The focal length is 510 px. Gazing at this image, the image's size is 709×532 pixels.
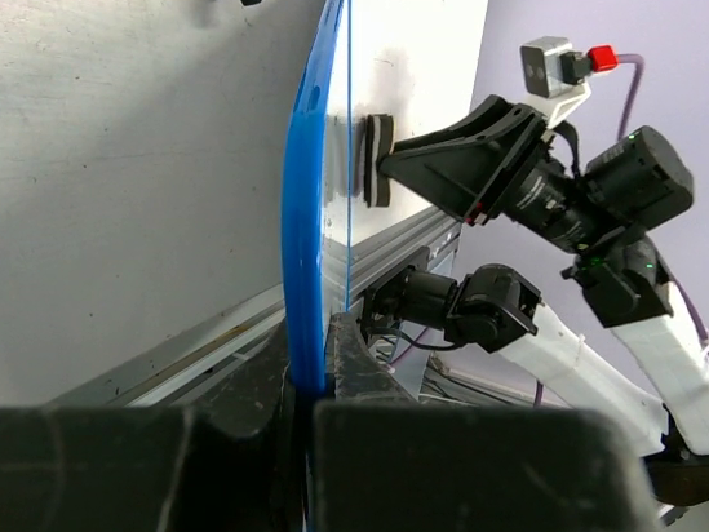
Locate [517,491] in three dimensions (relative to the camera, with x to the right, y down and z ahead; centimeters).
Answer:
(1.0, 1.4, 3.1)

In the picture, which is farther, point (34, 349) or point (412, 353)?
point (412, 353)

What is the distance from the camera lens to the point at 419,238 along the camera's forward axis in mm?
642

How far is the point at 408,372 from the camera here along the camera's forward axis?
774mm

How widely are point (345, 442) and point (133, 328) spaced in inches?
8.61

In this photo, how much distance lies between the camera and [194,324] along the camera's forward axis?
0.882ft

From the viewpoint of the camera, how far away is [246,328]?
1.058 feet

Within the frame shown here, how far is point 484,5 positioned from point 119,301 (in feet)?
2.109

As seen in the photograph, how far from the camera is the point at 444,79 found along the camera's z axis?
22.86 inches

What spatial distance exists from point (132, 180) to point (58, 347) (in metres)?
0.073

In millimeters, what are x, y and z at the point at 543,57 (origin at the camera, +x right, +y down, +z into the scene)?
(146, -162, 394)

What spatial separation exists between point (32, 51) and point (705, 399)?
579mm

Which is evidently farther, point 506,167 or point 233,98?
point 506,167

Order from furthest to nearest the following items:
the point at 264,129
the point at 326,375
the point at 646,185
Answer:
the point at 646,185
the point at 264,129
the point at 326,375

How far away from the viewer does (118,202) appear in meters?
0.202

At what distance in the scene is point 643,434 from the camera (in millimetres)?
534

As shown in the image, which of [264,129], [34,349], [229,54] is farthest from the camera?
[264,129]

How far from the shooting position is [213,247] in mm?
267

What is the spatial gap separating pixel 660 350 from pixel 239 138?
0.426 meters

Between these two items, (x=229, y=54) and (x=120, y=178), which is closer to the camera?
(x=120, y=178)

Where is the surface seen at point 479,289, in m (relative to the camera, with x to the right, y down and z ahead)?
(0.132, 0.025, 0.539)

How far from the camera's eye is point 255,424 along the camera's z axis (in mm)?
70

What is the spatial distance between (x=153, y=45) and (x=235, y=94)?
5.8cm
